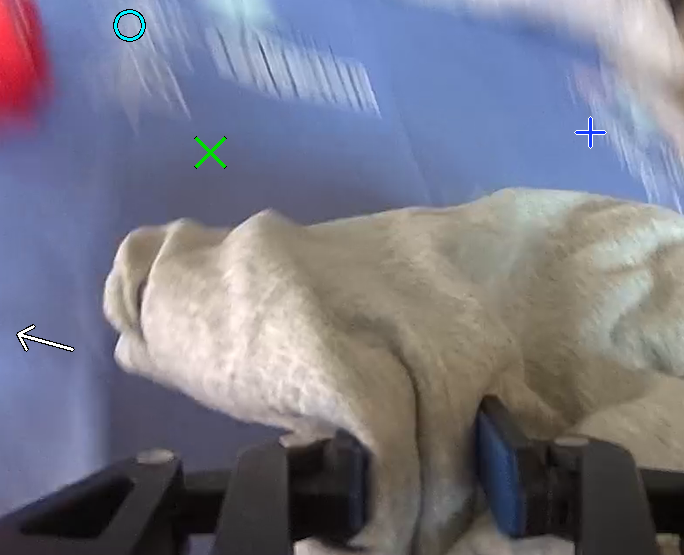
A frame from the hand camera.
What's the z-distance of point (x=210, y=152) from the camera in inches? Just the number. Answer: 17.9
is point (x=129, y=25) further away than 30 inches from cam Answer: Nope.
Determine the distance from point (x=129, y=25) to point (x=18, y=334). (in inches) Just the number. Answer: 13.2
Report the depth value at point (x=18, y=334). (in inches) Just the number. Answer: 12.1
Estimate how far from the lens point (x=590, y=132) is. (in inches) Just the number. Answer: 28.8
